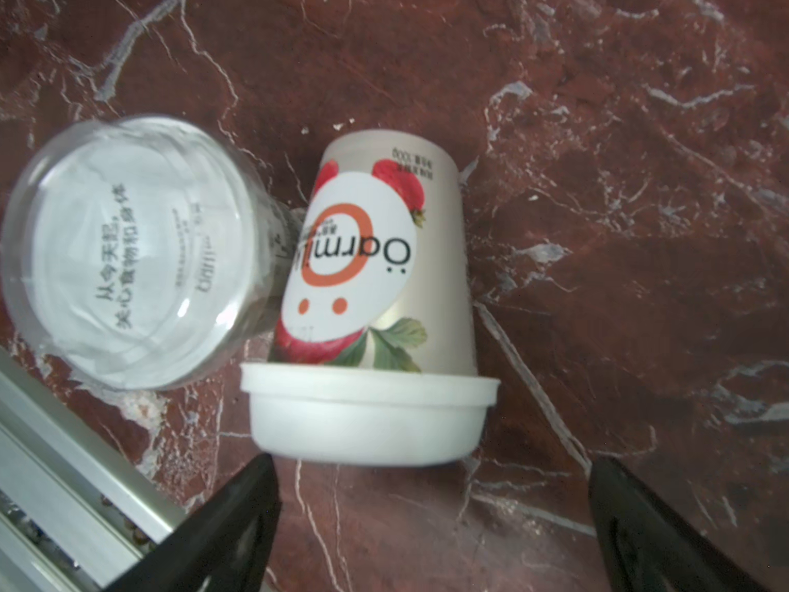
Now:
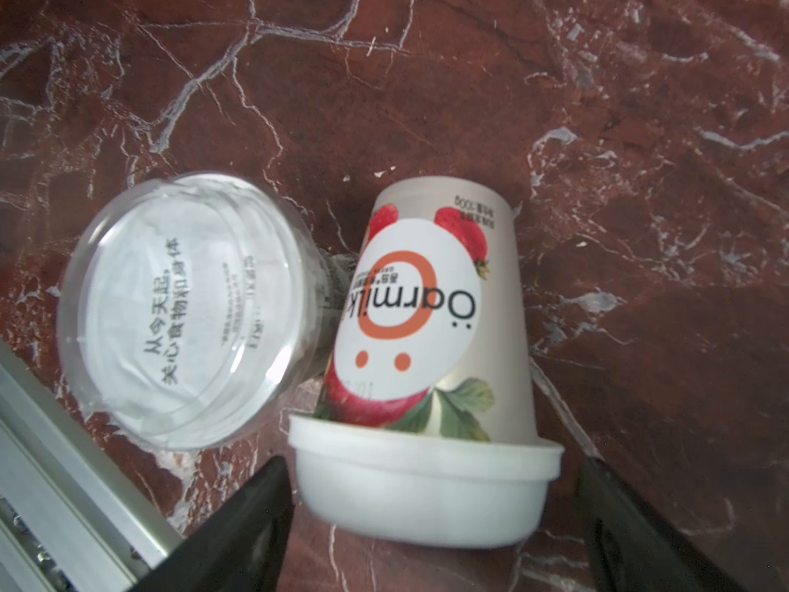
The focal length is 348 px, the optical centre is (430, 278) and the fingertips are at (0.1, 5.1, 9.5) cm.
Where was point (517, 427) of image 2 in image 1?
[451, 361]
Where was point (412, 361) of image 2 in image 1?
[348, 304]
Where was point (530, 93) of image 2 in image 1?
[488, 46]
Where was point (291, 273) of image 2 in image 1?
[242, 219]
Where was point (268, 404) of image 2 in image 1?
[221, 347]
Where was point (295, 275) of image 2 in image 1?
[246, 221]
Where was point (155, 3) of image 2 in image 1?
out of view
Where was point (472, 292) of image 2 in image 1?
[407, 239]
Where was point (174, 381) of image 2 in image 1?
[127, 326]
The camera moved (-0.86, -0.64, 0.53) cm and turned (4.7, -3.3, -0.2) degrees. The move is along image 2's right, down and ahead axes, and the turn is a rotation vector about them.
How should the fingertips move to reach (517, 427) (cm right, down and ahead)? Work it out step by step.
Same point in image 1: (451, 361)
Lens distortion: small
With the camera's turn undone = (451, 361) rotated by (-4.7, 3.3, 0.2) degrees = (472, 392)
Shift in x = 472 - 517 = -45 px
Pixels from centre = 472 - 430 = 42 px
Depth = (focal length · move right - pixels from centre · move ahead) / shift = (348 · (-0.86) - 42 · 0.53) / (-45) = (-299.28 - 22.26) / (-45) = -321.54 / (-45) = 7.1 cm
Right of the camera ≈ 1.8 cm
Down from the camera ≈ 2.9 cm
Offset = (right, down, depth) - fingertips = (1.8, 2.9, 7.1) - (0.1, 5.1, 9.5) = (1.7, -2.2, -2.4) cm
Would closing now pinch that exact spot? no
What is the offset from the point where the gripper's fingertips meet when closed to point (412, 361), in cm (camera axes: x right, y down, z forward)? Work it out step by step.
Same point in image 1: (348, 304)
Lens distortion: small, but non-square pixels can throw off triangulation
Depth by eye ≈ 8.0 cm
Right of the camera = (x - centre x) · depth / focal length = (412 - 430) · 8.0 / 348 = -0.4 cm
Down from the camera = (y - centre y) · depth / focal length = (361 - 278) · 8.0 / 348 = 1.9 cm
Offset = (right, down, depth) - fingertips = (-0.4, 1.9, 8.0) - (0.1, 5.1, 9.5) = (-0.5, -3.2, -1.5) cm
Would closing now pinch that exact spot? no
